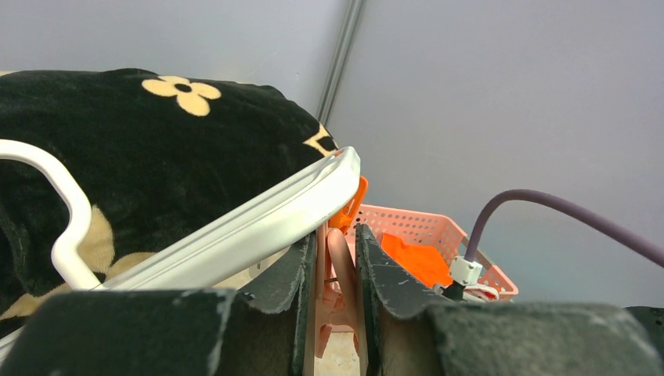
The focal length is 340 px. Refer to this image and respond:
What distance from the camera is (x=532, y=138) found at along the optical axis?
0.619m

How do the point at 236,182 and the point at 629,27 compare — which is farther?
the point at 629,27

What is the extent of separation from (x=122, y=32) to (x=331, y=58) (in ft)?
1.560

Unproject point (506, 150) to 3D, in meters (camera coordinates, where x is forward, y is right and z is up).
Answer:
(0.651, 0.327, 0.072)

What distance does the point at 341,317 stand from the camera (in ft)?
0.425

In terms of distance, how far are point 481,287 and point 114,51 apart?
64.6cm

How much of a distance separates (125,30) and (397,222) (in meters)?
0.548

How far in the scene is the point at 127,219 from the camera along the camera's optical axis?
1.073 feet

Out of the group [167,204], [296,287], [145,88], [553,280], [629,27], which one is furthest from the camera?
[553,280]

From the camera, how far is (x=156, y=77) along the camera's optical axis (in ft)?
1.472

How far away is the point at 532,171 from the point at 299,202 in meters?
0.636

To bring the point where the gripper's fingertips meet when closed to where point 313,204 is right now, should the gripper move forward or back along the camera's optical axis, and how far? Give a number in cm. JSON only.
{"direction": "back", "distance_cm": 3.2}

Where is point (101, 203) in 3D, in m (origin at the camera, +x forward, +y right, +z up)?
(0.307, -0.216, -0.014)

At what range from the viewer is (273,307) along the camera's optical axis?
0.061 metres

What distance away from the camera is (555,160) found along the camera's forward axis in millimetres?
600

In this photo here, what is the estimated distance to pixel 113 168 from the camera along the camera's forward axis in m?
0.315

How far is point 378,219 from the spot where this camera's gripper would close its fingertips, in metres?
0.472

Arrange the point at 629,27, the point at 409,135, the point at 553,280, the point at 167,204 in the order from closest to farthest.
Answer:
the point at 167,204 < the point at 629,27 < the point at 553,280 < the point at 409,135

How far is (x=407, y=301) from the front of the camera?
6.9 cm

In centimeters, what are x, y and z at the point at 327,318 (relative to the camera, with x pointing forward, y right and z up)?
(12.9, -0.4, -5.0)

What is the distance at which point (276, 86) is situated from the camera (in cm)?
78.3

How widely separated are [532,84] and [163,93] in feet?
1.982

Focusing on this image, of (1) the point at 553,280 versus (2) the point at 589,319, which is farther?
(1) the point at 553,280

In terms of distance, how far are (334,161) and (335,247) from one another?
37 millimetres

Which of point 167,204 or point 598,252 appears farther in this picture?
point 598,252

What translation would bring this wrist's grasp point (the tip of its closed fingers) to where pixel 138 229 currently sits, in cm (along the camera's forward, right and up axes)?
(19.1, -20.1, -2.3)

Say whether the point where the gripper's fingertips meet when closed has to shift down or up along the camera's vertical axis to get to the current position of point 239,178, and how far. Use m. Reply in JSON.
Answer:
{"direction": "up", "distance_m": 0.032}
